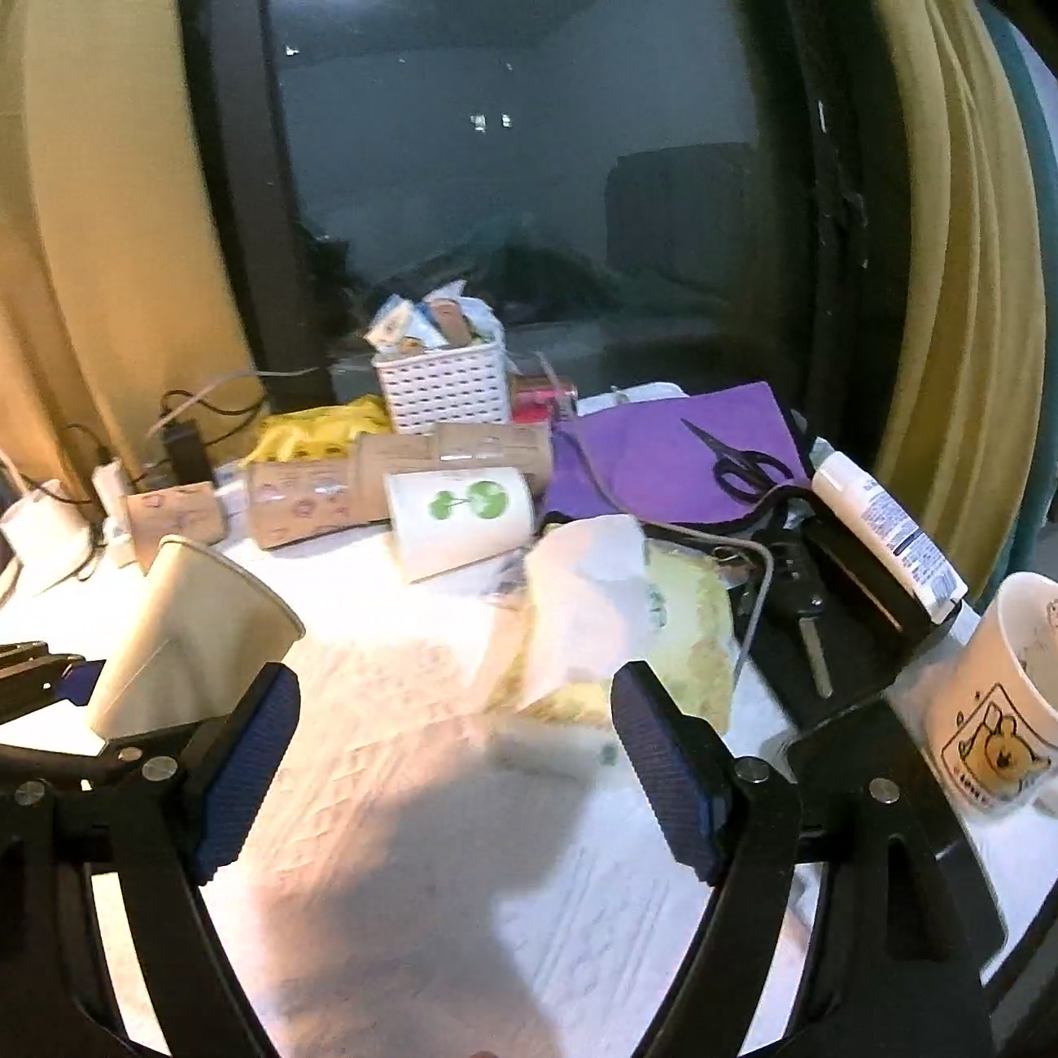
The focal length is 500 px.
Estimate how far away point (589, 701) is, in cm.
17.0
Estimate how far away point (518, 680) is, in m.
0.188
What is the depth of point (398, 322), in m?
0.380
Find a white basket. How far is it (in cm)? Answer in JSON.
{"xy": [451, 383], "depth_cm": 37.8}
